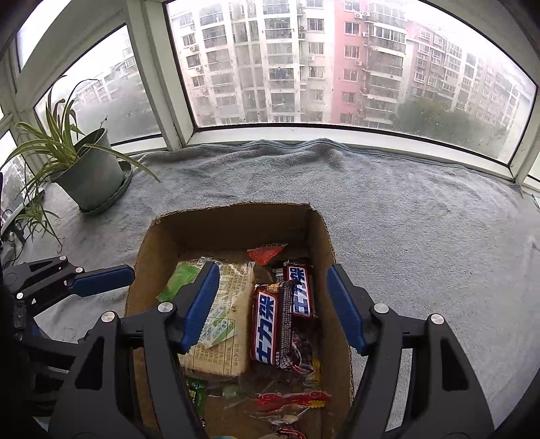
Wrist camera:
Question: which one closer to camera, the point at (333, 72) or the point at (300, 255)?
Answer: point at (300, 255)

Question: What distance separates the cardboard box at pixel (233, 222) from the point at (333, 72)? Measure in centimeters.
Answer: 28.8

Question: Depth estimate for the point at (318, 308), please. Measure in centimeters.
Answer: 17.3

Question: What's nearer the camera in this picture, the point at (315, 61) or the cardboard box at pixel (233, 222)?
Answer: cardboard box at pixel (233, 222)

